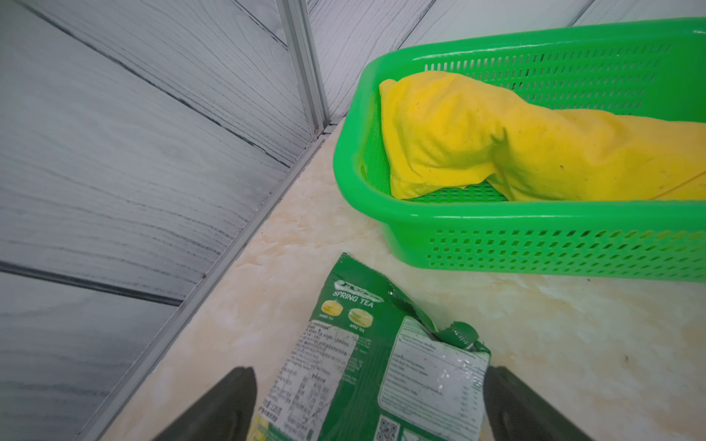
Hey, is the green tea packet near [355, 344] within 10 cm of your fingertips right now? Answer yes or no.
Yes.
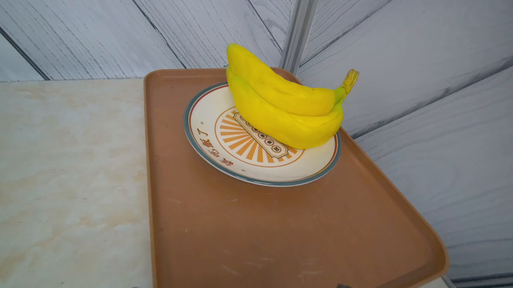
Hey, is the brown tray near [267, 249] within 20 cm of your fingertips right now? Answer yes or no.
Yes.
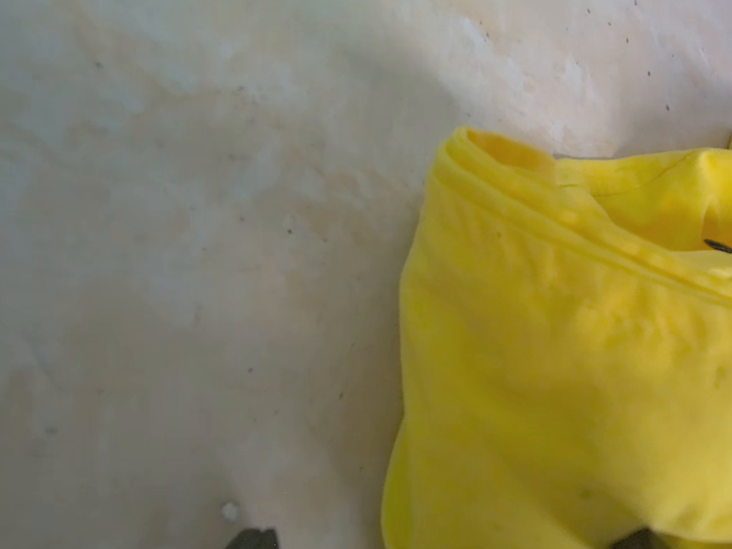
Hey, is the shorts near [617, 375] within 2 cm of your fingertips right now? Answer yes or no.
No.
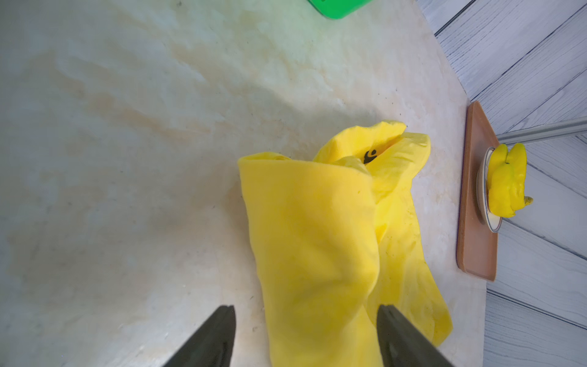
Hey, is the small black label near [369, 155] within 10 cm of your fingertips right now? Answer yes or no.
No.
